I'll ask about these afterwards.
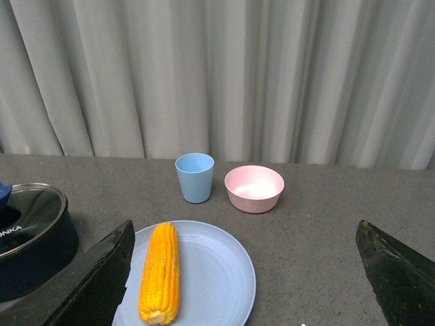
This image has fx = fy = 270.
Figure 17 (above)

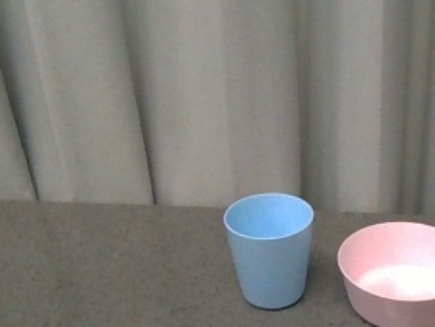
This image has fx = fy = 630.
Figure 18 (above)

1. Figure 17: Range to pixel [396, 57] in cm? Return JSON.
{"value_cm": 56}
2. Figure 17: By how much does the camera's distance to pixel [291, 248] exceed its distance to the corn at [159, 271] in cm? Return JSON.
{"value_cm": 10}
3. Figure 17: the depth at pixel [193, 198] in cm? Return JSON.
{"value_cm": 55}
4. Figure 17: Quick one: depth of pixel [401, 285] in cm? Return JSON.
{"value_cm": 8}
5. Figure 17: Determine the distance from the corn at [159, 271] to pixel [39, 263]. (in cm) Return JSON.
{"value_cm": 18}
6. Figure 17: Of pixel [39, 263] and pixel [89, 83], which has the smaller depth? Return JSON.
{"value": "pixel [39, 263]"}
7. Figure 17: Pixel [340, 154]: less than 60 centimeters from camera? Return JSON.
{"value": false}
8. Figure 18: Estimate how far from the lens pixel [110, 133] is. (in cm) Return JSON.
{"value_cm": 72}
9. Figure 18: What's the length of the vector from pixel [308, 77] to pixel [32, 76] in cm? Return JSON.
{"value_cm": 30}
